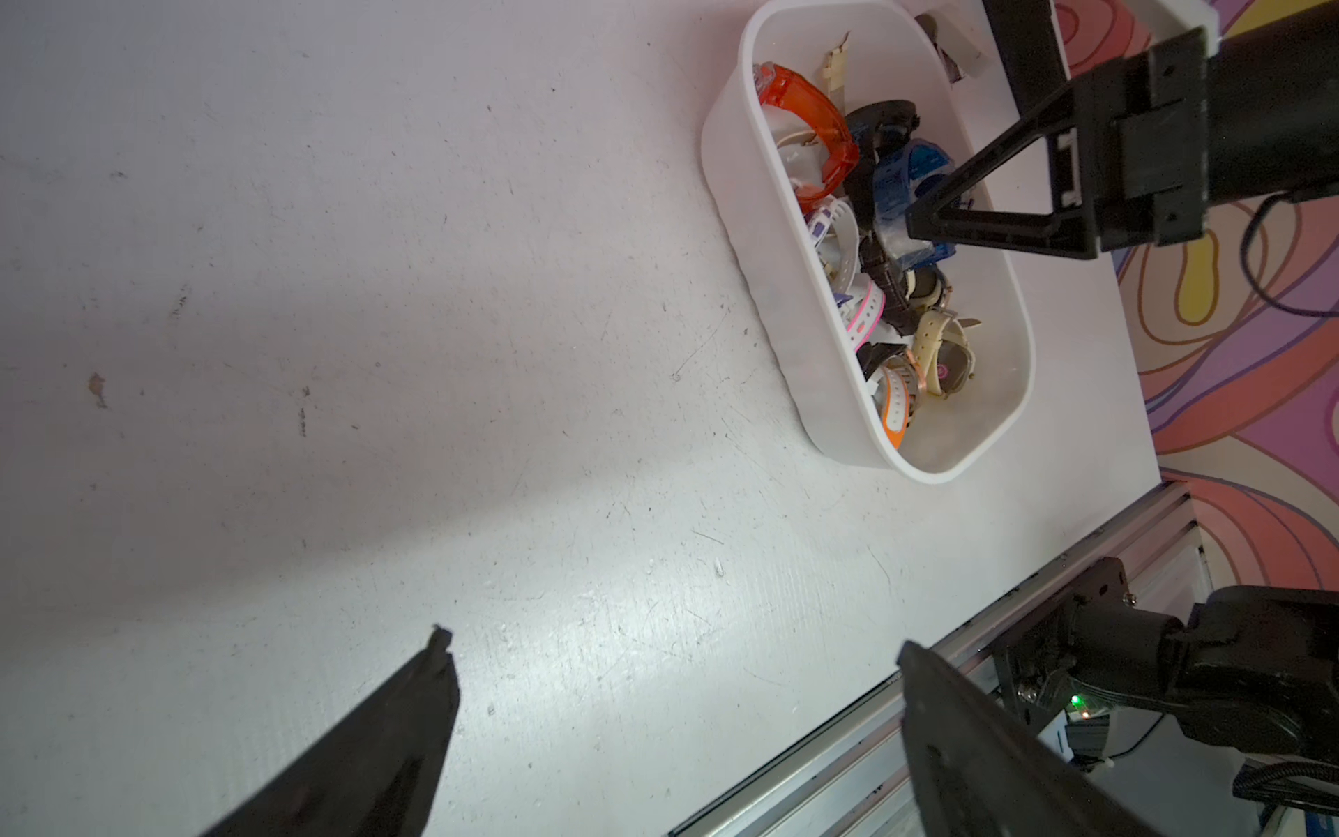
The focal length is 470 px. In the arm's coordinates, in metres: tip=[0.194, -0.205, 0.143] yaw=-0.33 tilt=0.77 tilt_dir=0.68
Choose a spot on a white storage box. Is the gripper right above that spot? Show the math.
White storage box: at (895, 68)
Where the gripper would land: (538, 576)
Error right in the picture ~ 0.192 m
Error up in the picture ~ 0.276 m
Picture right, in the arm's axes = (cos(yaw), sin(yaw)) = (cos(-0.33), sin(-0.33)) = (0.946, -0.324)
Picture up, in the arm's axes = (-sin(yaw), cos(yaw)) = (0.324, 0.946)
Move = error right * picture right + error up * picture up = 0.192 * (0.946, -0.324) + 0.276 * (0.324, 0.946) = (0.271, 0.199) m
Goal = tip + move = (0.194, -0.205) + (0.271, 0.199) = (0.465, -0.006) m
Distance to move = sqrt(0.271**2 + 0.199**2) = 0.336 m
Lined up (within 0.02 m)? 0.336 >= 0.02, so no
